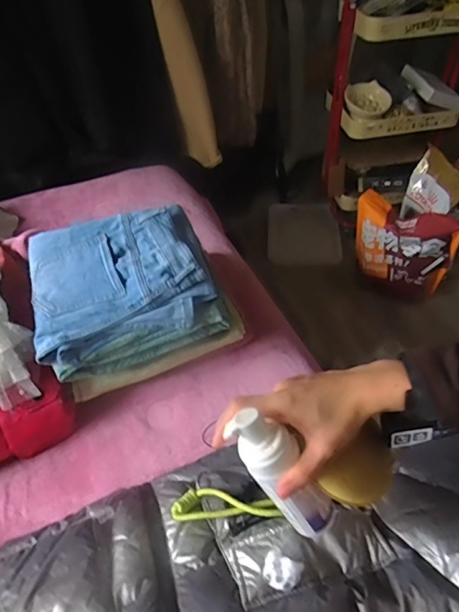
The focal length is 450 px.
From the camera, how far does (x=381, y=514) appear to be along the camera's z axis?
0.521m

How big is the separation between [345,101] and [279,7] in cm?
39.7

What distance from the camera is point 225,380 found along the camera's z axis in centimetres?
77.0

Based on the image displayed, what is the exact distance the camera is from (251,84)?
1325mm

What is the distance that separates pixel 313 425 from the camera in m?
0.381

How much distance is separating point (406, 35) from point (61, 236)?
113.4 centimetres

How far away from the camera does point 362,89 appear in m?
1.414

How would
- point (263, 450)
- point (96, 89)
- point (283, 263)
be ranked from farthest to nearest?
point (283, 263) > point (96, 89) > point (263, 450)

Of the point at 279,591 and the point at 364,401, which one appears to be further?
the point at 279,591

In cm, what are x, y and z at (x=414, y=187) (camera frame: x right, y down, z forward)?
(61.9, -39.8, 147.8)

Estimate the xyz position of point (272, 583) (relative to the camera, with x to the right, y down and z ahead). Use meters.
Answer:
(0.042, 0.266, 0.437)

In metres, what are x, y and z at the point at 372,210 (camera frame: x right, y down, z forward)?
(0.440, -0.292, 1.365)

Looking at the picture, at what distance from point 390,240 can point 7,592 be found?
4.026 ft

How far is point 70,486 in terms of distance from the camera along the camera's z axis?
0.668m

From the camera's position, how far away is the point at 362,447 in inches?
16.48

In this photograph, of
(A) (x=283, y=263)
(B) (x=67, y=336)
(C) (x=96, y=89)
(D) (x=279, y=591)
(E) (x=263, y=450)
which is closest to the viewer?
(E) (x=263, y=450)

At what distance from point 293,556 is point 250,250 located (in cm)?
128.0

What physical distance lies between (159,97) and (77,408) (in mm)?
890

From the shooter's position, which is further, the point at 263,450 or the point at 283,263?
the point at 283,263

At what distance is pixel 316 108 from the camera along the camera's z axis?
1719 millimetres

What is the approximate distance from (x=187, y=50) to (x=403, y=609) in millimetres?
1258

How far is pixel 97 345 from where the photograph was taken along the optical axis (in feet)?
2.187

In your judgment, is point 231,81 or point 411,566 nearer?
point 411,566
